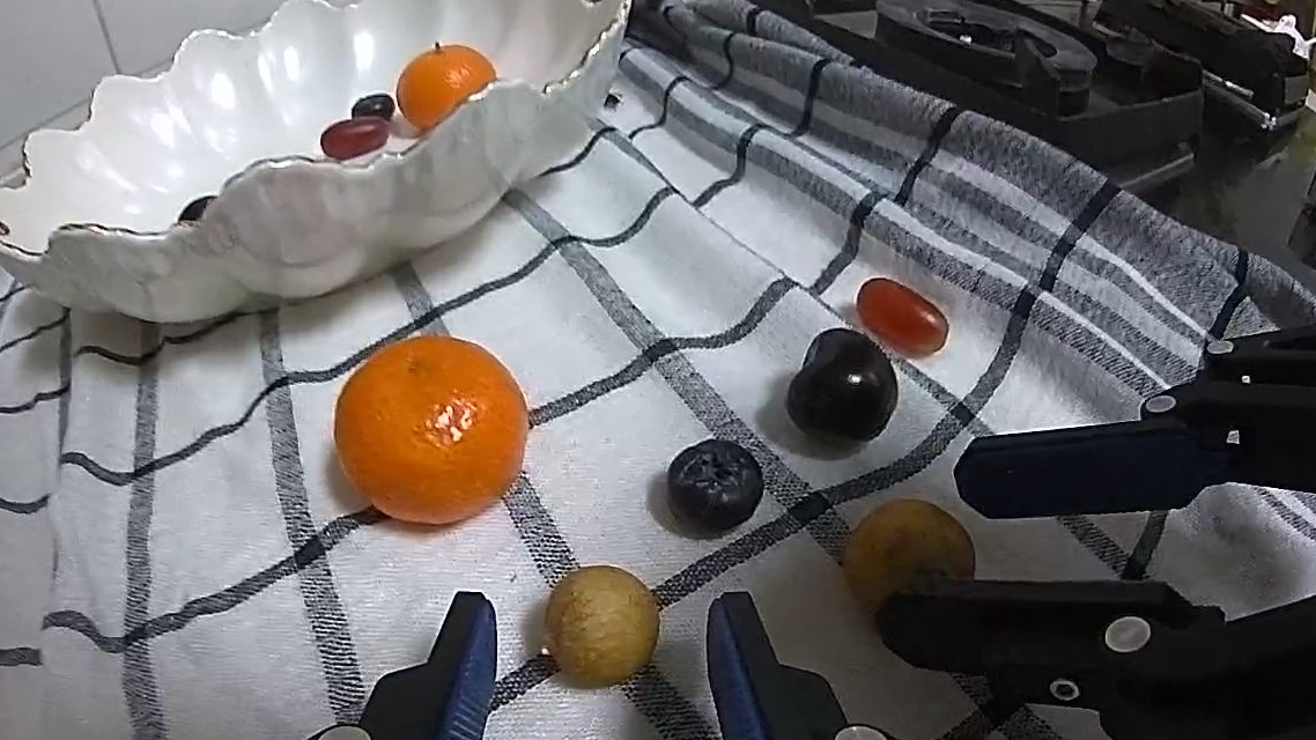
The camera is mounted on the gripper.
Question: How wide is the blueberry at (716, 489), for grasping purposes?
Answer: 0.022 metres

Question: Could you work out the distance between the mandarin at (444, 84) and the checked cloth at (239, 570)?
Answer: 0.227 metres

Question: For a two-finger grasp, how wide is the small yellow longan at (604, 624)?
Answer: 0.022 metres

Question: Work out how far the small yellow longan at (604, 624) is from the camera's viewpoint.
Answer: 0.126 metres

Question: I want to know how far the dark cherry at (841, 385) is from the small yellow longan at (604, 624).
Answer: 0.079 metres

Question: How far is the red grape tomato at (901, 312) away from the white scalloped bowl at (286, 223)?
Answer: 0.171 metres

